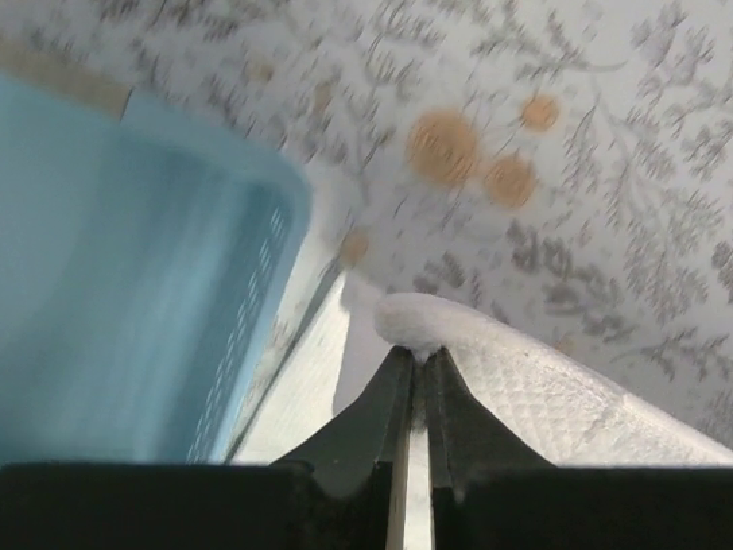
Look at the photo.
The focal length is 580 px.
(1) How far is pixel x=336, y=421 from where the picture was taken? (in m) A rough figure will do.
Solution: 0.10 m
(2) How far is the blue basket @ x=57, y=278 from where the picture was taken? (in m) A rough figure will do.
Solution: 0.28 m
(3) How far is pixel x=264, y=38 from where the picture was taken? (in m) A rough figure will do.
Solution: 0.27 m
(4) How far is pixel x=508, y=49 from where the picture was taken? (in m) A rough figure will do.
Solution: 0.29 m
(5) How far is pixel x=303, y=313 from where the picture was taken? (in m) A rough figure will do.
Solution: 0.30 m
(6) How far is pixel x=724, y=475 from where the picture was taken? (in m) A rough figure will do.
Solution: 0.03 m
